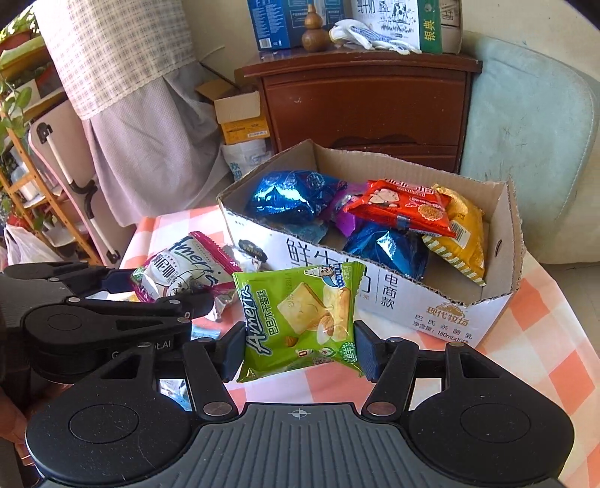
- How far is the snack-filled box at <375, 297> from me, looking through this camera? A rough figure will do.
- ~234 millimeters
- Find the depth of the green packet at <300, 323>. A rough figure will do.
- ~132 millimeters
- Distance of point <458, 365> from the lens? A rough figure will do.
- ~69 millimeters
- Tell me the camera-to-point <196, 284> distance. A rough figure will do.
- ~174 millimeters
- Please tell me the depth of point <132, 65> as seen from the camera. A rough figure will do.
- ~429 millimeters
